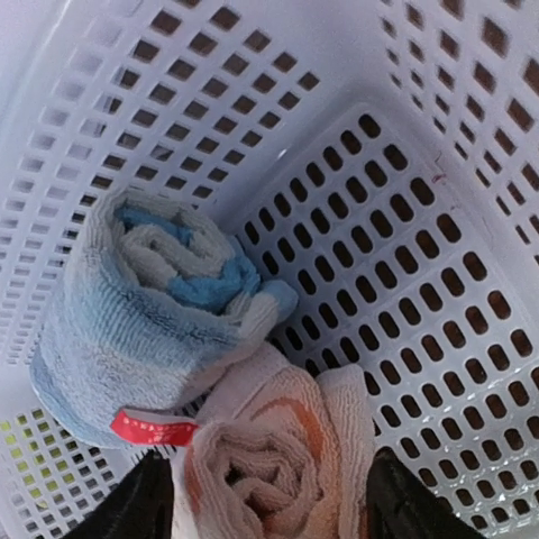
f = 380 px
### Answer left or right: which side of the hand is the towel located at 162,303 on in the photo?
Left.

### How do I get the towel located at 162,303 to the location of the small red tag located at 137,427? Answer in camera directions: left/right, up/down, forward/back.
Left: 20 mm, down: 53 mm, forward: 28 mm.

### Assuming the gripper stays put, which way should the white slotted basket located at 404,157 be moved to align with it? Answer left or right.
Left.

### Hey, in this wrist-cam shot, is the white slotted basket located at 404,157 down or up from the small red tag?
Up.

